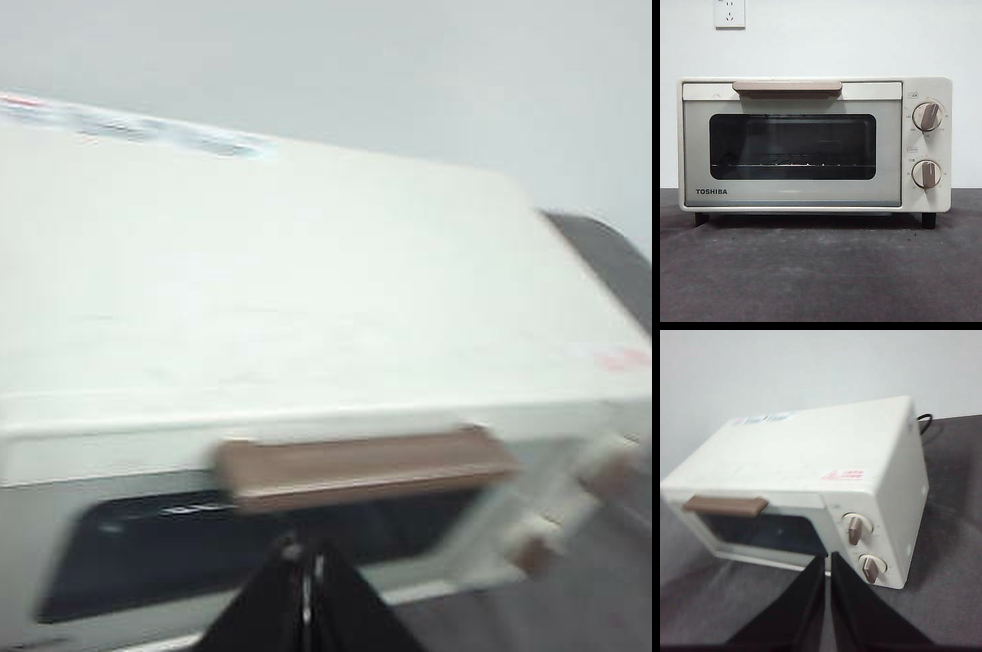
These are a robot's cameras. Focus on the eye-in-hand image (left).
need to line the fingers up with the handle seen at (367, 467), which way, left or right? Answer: right
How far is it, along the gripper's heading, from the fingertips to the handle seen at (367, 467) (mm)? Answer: 186 mm
